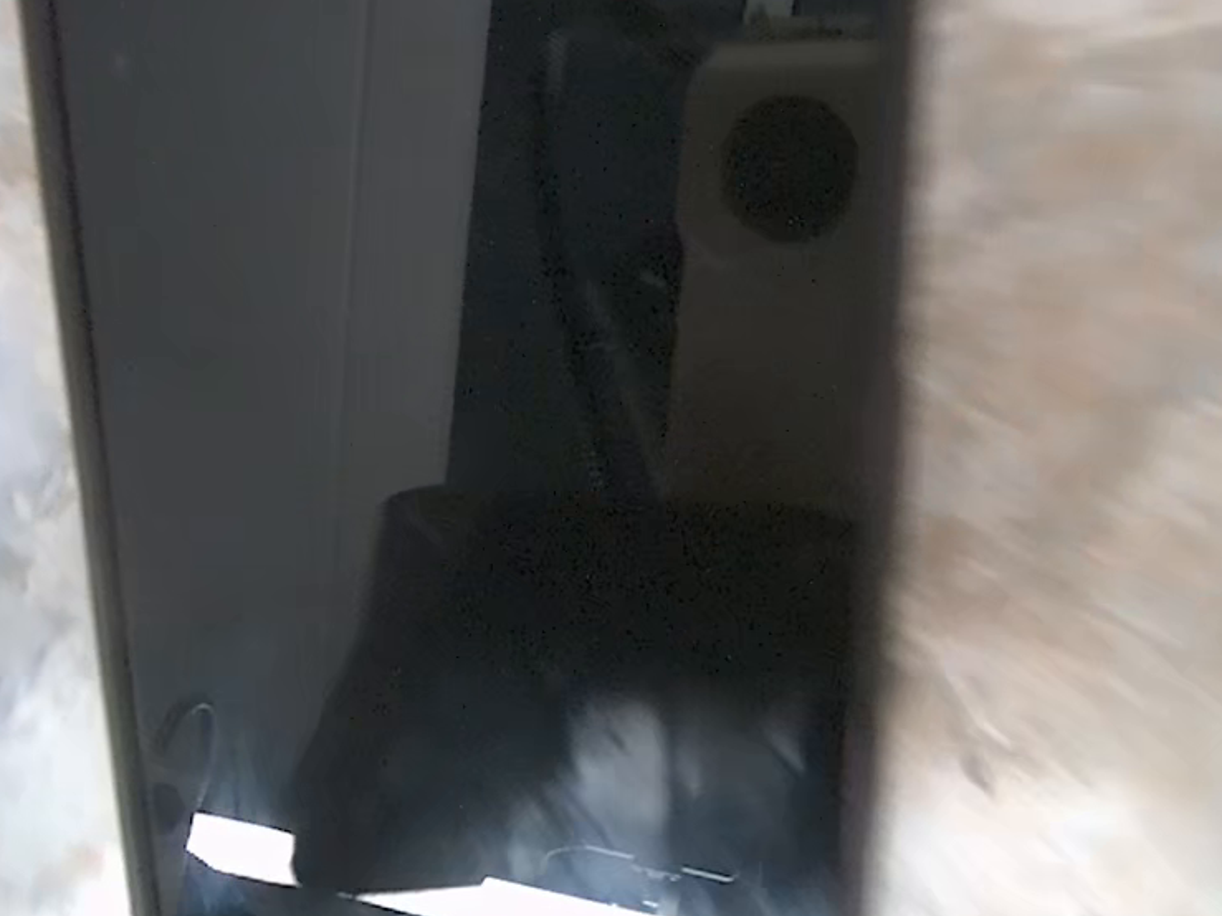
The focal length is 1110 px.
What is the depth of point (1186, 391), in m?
0.10
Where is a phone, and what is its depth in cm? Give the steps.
Location: (571, 257)
Edges: (88, 529), (888, 529)
Size in pixels = 888 − 88 = 800 px
Actual size ≈ 7.5 cm
Depth = focal length × actual size ÷ size in pixels = 1110 × 7.5 ÷ 800 = 10.4 cm
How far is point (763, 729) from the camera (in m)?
0.10
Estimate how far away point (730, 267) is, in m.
0.10
